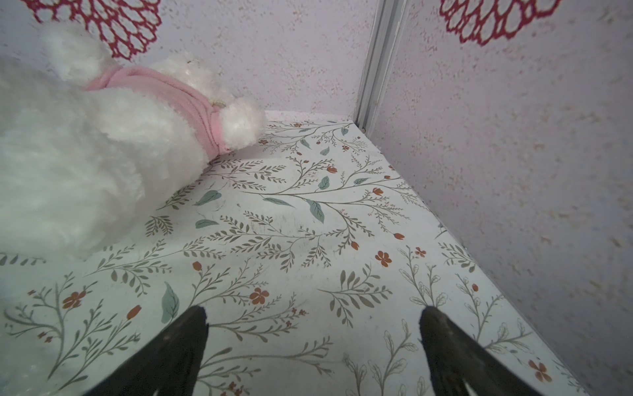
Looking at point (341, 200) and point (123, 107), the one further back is point (341, 200).
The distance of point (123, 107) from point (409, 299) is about 31.2 centimeters.
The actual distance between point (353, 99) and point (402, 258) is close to 38.9 centimeters.
